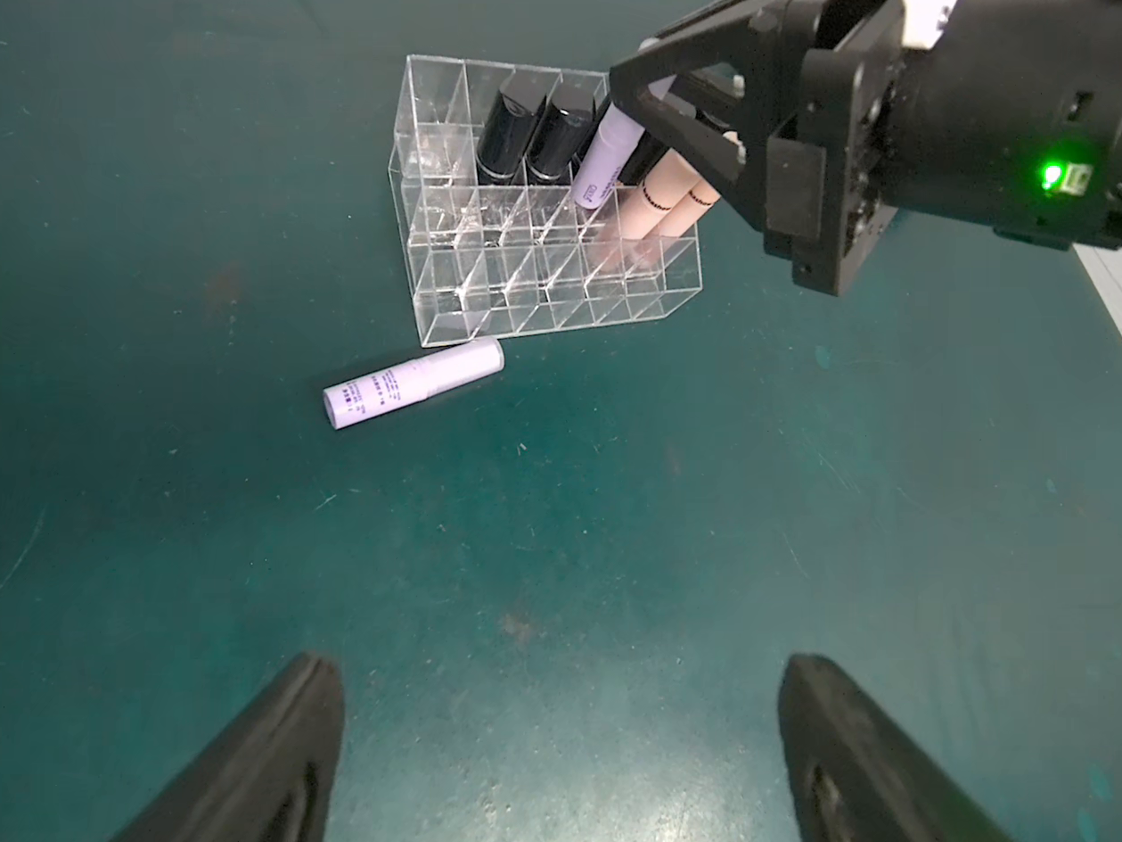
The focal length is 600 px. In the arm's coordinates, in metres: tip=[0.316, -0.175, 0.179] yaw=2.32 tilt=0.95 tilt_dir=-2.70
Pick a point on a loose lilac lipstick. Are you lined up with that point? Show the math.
Loose lilac lipstick: pixel (413, 386)
Where the gripper would land if it went straight down: (398, 659)
Gap right in the picture ≈ -0.007 m (measured in the arm's xy plane; from this camera angle, the point appears right of the landing spot)
Gap up in the picture ≈ 0.102 m
Picture right, in the arm's axes = (cos(yaw), sin(yaw)) = (cos(2.32), sin(2.32)) = (-0.681, 0.732)
Picture up, in the arm's axes = (-sin(yaw), cos(yaw)) = (-0.732, -0.681)
Move = gap right × picture right + gap up × picture up = -0.007 × (-0.681, 0.732) + 0.102 × (-0.732, -0.681) = (-0.070, -0.075) m
Target = tip + move = (0.316, -0.175) + (-0.070, -0.075) = (0.246, -0.250) m
Distance to move = √((-0.070)² + (-0.075)²) = 0.103 m
Lined up (within 0.02 m)? 0.103 ≥ 0.02, so no
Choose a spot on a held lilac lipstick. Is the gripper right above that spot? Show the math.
Held lilac lipstick: pixel (604, 160)
Where the gripper would land if it went straight down: (398, 659)
Gap right in the picture ≈ 0.046 m
Gap up in the picture ≈ 0.165 m
Picture right, in the arm's axes = (cos(yaw), sin(yaw)) = (cos(2.32), sin(2.32)) = (-0.681, 0.732)
Picture up, in the arm's axes = (-sin(yaw), cos(yaw)) = (-0.732, -0.681)
Move = gap right × picture right + gap up × picture up = 0.046 × (-0.681, 0.732) + 0.165 × (-0.732, -0.681) = (-0.152, -0.079) m
Target = tip + move = (0.316, -0.175) + (-0.152, -0.079) = (0.164, -0.254) m
Distance to move = √((-0.152)² + (-0.079)²) = 0.171 m
Lined up (within 0.02 m)? 0.171 ≥ 0.02, so no
